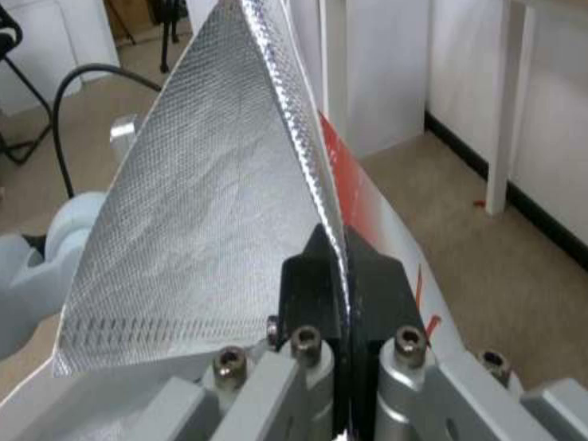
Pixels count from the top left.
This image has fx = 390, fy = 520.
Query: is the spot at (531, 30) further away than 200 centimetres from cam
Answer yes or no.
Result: No.
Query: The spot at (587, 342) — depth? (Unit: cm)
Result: 86 centimetres.
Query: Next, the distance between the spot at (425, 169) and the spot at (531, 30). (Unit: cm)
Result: 49 centimetres.
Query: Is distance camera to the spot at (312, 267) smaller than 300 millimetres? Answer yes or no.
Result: Yes.
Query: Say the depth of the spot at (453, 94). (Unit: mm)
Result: 1376 millimetres.
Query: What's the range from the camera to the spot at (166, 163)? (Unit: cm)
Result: 16 centimetres.
